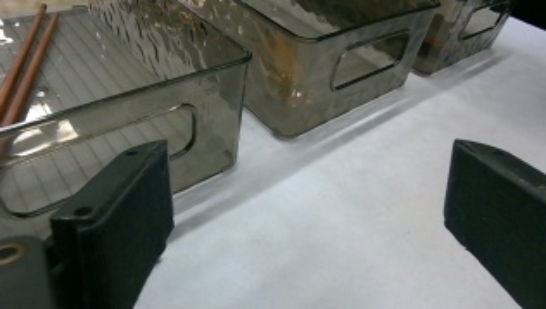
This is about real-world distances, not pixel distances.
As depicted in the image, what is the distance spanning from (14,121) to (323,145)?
193 mm

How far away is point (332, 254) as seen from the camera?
0.648 ft

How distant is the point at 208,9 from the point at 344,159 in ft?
0.47

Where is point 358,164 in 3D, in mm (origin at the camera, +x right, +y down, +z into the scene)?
(57, 7, 250)

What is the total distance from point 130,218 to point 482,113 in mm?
324

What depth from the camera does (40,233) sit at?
161 millimetres

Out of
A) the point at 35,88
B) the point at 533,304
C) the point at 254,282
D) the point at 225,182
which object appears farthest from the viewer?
the point at 35,88

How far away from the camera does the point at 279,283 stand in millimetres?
182

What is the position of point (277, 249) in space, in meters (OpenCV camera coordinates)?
(0.002, 0.049, 0.195)

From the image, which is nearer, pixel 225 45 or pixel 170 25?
pixel 225 45

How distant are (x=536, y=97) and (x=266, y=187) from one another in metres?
0.30

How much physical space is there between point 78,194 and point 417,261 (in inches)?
7.05

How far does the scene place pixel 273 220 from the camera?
0.21 m

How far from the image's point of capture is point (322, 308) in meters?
0.18

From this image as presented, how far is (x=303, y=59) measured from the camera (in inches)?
8.33

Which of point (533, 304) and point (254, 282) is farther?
point (254, 282)

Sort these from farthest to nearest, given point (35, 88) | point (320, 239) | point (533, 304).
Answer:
point (35, 88), point (320, 239), point (533, 304)

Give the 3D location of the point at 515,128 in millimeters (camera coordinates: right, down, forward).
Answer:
(203, -22, 307)

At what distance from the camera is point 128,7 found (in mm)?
283

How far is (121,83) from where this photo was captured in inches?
10.86

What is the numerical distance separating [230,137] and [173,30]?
3.41 inches

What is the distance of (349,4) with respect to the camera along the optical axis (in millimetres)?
347

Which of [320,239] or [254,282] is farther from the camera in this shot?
[320,239]
